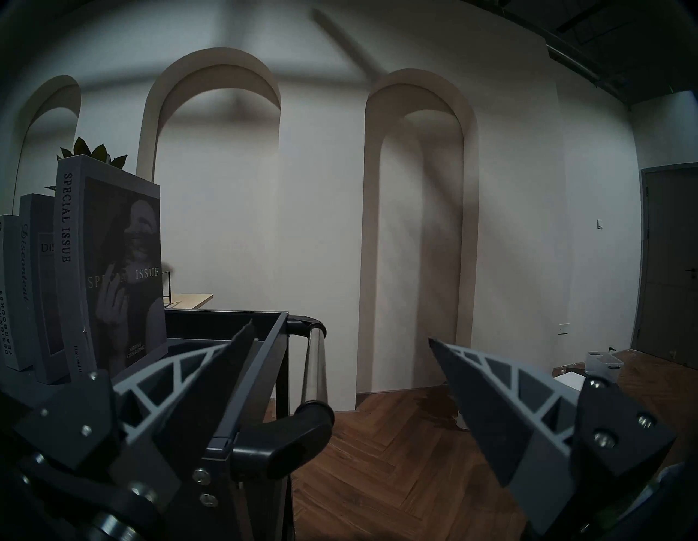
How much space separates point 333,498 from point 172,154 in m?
2.007

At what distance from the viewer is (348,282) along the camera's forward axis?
155.9 cm

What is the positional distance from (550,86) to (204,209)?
2.808m

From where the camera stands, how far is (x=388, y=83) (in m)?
1.657

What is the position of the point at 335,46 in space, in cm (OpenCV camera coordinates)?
(-6.0, -137.6, 145.6)

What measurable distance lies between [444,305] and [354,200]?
1.004m

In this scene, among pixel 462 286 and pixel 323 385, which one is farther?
pixel 462 286

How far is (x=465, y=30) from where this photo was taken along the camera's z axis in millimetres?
1609

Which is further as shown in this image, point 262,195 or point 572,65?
point 572,65

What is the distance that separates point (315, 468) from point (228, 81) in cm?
224.3

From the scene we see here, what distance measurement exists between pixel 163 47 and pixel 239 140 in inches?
30.36

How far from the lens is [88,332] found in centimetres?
23.0

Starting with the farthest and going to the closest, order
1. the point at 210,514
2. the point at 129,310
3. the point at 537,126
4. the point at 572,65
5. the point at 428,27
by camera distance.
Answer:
the point at 572,65 → the point at 537,126 → the point at 428,27 → the point at 129,310 → the point at 210,514

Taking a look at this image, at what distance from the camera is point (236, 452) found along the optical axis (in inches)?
5.75

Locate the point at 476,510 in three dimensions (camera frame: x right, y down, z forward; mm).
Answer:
(515, 943, 849)

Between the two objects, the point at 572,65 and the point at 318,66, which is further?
the point at 572,65

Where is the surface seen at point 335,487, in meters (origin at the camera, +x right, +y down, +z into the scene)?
(-0.040, 0.910, 1.008)

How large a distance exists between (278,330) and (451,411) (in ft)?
5.444

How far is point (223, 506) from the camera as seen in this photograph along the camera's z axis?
0.459 feet

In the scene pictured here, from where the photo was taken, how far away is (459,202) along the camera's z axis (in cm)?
186.7

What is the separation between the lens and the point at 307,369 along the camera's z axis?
28.6 centimetres

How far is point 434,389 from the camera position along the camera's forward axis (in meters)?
1.869

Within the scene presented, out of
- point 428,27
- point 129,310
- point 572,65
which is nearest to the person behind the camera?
point 129,310
